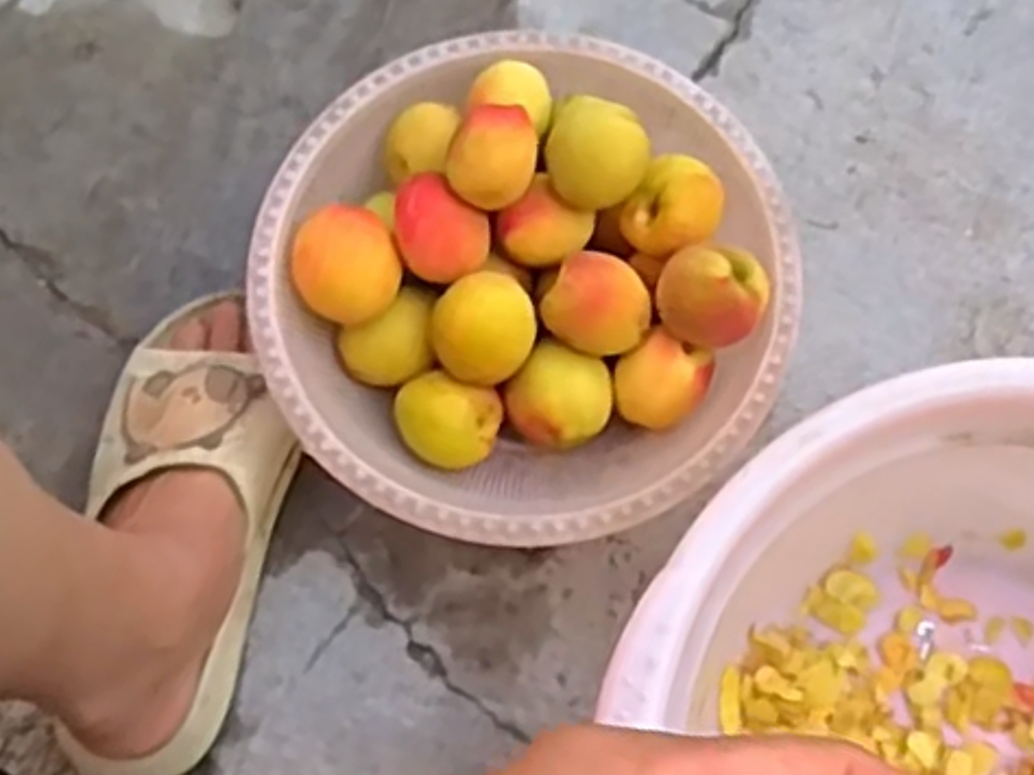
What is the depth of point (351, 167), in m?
0.592
